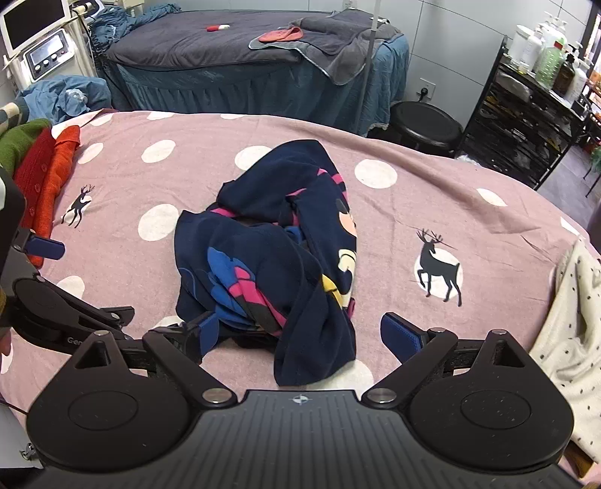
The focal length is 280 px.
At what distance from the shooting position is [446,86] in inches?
43.58

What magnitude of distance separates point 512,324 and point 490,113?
80.5cm

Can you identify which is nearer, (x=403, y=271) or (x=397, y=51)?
(x=403, y=271)

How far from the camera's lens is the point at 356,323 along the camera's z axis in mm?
307

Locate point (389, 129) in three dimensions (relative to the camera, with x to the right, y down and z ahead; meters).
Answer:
(0.345, -0.446, 0.982)

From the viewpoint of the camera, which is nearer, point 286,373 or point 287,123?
point 286,373

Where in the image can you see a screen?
(47,47)

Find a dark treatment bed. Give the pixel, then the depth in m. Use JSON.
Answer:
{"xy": [244, 56], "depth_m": 0.779}

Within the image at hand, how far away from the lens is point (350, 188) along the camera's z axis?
1.404ft

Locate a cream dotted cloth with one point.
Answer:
(571, 320)

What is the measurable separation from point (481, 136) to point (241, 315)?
100.9 centimetres

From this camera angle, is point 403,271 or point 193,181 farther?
point 193,181

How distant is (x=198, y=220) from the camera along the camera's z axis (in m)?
0.37

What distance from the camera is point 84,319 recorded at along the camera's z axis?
0.13 metres

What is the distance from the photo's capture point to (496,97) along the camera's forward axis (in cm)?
65.6

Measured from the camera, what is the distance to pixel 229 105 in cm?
101.7

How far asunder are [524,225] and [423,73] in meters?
1.20

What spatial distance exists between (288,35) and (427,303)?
2.808 ft

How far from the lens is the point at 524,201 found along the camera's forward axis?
0.37m

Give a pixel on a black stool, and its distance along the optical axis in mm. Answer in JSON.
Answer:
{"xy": [428, 124], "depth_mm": 973}

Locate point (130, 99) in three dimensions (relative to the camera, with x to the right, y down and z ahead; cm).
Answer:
(-97.2, -83.0, 123.5)
